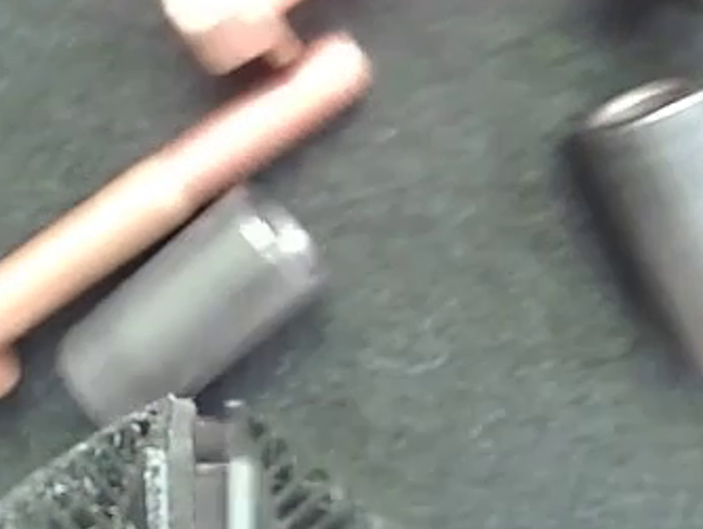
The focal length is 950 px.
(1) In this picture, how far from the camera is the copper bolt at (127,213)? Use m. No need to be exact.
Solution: The camera is 0.13 metres from the copper bolt at (127,213).
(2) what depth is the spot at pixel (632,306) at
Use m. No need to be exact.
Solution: It's 0.14 metres away.
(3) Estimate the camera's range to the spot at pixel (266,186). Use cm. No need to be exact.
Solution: 14 centimetres, roughly.
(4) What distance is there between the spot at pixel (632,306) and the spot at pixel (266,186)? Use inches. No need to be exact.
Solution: 2 inches or so.
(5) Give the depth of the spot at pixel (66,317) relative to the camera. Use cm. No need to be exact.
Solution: I'd estimate 14 centimetres.
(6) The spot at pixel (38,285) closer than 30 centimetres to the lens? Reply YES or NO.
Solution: YES.
